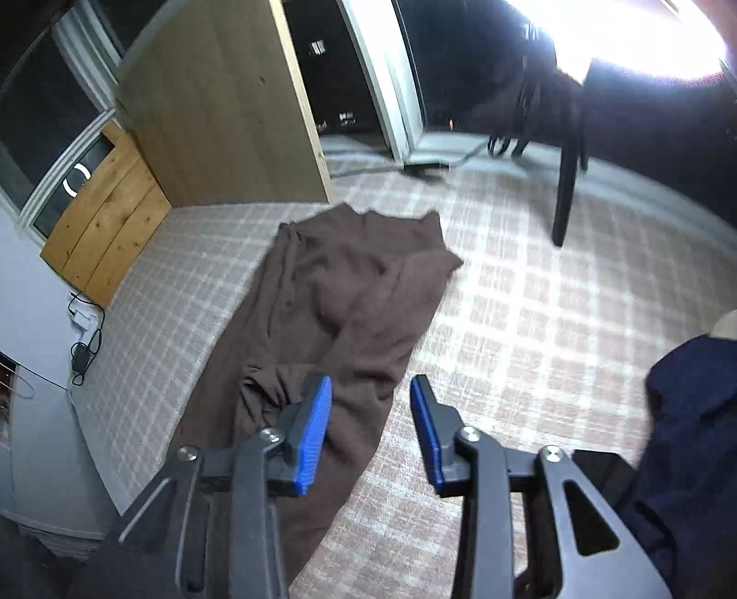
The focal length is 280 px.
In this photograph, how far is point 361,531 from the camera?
0.193 m

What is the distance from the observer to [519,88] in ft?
0.920

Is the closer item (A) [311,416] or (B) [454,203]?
(A) [311,416]

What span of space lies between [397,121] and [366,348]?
0.346 meters

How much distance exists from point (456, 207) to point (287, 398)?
294 millimetres

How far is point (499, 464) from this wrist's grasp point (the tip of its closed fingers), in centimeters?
7.5

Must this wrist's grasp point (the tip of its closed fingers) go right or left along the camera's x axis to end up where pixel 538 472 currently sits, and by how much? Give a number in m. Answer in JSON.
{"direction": "right", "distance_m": 0.048}

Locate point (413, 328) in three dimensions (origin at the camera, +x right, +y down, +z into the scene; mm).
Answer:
(42, 20, 251)

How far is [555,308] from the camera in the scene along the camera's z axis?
24.0cm

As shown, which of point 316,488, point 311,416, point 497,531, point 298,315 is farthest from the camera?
point 298,315

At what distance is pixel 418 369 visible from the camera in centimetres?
25.0

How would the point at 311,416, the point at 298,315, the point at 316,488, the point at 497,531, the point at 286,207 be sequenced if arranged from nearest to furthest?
the point at 497,531, the point at 311,416, the point at 316,488, the point at 298,315, the point at 286,207

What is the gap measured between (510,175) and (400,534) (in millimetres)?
444

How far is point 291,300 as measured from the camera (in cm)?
30.2

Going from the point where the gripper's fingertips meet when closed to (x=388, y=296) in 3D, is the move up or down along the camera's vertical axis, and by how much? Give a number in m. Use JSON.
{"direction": "up", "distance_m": 0.046}

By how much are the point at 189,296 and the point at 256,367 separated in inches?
8.85

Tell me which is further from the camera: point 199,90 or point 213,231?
point 213,231

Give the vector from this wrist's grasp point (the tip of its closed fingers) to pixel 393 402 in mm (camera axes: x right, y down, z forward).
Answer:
(22, 49, 112)

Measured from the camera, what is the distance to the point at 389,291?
0.905 ft

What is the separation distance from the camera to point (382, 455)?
22.3 centimetres

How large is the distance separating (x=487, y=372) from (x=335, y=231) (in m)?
0.233

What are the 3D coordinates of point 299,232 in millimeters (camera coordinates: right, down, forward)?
(-86, -94, 344)

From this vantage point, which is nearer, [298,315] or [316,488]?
[316,488]

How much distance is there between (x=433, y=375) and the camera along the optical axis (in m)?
0.245

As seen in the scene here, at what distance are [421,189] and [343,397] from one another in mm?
285

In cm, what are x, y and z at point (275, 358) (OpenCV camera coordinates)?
(-9.2, 5.3, 27.1)

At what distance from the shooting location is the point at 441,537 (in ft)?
0.570
